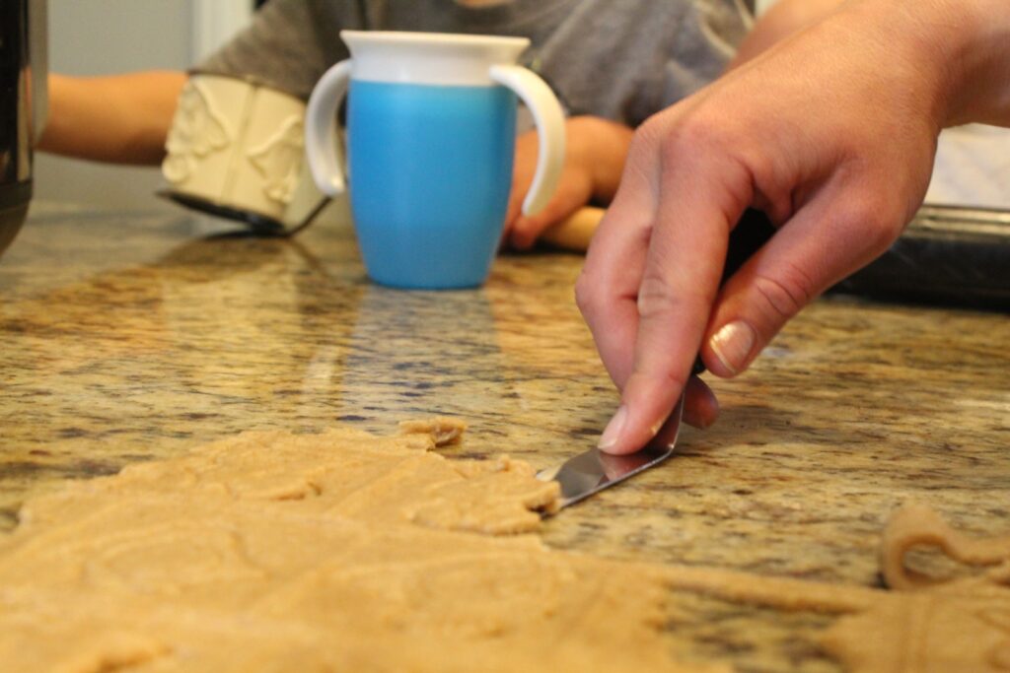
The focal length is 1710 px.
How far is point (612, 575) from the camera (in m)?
0.458
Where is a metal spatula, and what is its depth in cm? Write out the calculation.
Position in the image: (664, 442)
Edges: (564, 506), (768, 222)
Size in pixels = sqrt((768 - 564)**2 + (506 - 222)**2) = 350 px
Actual size ~ 10.7 cm
Depth = focal length * actual size / size in pixels = 1710 * 10.7 / 350 = 52.3 cm
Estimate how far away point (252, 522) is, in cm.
47.0
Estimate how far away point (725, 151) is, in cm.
52.0
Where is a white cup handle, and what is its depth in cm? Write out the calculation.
Position in the image: (543, 129)
Edges: (524, 68), (549, 201)
Size in pixels = sqrt((549 - 524)**2 + (201 - 68)**2) = 135 px
Actual size ~ 5.7 cm
Depth = focal length * actual size / size in pixels = 1710 * 5.7 / 135 = 72.2 cm
